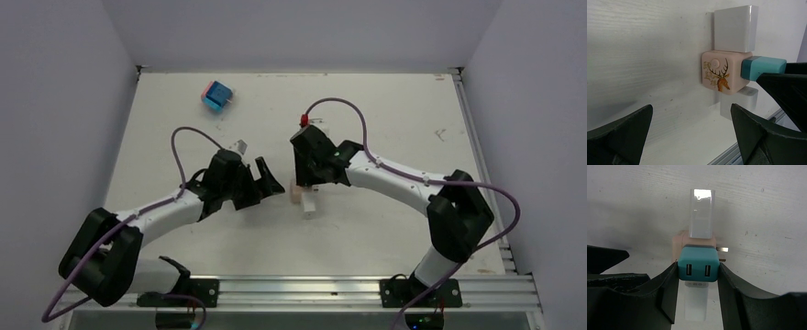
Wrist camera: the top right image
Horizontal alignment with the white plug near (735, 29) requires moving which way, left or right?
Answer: Right
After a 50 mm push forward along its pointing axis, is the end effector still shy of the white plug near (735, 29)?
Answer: Yes
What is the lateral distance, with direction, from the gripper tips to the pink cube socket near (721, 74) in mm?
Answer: 38 mm right
